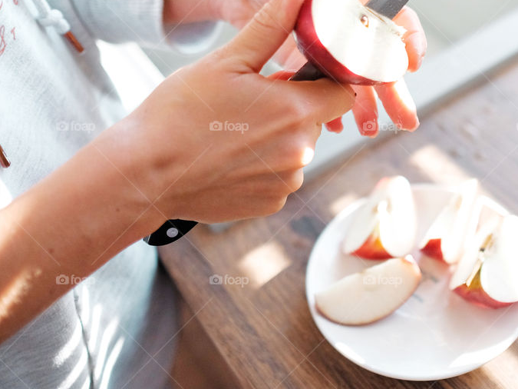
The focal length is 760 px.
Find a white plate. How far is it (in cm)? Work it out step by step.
Pixel: (421, 317)
Opposite edges: (308, 260), (502, 352)
Apparent size = √((502 - 308)² + (352 - 260)²) = 215 px
True size ≈ 12.4 cm
Distance = focal length · true size / apparent size = 760 · 12.4 / 215 = 43.8 cm
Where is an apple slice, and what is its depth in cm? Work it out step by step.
Pixel: (349, 38)
Opposite edges: (302, 4), (402, 75)
Apparent size = √((402 - 302)² + (75 - 4)²) = 123 px
True size ≈ 6.6 cm
Distance = focal length · true size / apparent size = 760 · 6.6 / 123 = 40.8 cm
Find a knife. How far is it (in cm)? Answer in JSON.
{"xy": [311, 71], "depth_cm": 42.1}
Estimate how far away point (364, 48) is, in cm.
41.2
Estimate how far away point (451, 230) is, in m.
0.473
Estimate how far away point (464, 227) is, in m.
0.477
